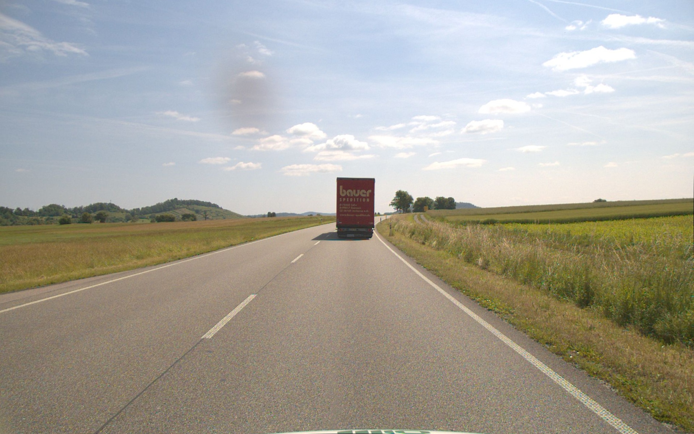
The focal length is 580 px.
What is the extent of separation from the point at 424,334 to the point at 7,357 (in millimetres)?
4893

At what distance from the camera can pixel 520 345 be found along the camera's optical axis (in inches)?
276

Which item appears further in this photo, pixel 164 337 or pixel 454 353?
pixel 164 337

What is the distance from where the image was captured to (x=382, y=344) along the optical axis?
22.8 ft

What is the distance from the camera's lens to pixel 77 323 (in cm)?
832

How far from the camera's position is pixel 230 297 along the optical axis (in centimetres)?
1091

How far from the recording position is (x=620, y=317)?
29.7ft

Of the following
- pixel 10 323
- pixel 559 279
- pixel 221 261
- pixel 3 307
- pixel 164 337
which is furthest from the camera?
pixel 221 261

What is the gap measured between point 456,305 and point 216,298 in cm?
432

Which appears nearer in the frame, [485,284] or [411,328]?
[411,328]

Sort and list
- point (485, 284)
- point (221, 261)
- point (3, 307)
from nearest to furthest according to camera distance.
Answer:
point (3, 307), point (485, 284), point (221, 261)

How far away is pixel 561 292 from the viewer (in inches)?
460

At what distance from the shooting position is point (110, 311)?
9446 millimetres

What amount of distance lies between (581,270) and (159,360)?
27.6 feet

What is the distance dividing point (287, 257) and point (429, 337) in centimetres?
1448

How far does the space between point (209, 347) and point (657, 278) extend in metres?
6.49

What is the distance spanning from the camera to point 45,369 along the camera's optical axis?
5843mm

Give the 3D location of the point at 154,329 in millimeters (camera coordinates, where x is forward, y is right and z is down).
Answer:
(7813, -2648, 1483)

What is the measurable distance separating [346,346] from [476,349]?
154cm

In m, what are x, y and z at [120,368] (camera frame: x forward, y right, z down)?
(5.81, -2.31, 1.47)

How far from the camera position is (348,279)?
46.6 feet

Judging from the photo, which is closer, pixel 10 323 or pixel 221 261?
pixel 10 323

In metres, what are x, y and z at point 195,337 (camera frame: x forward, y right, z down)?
(7.25, -1.95, 1.47)
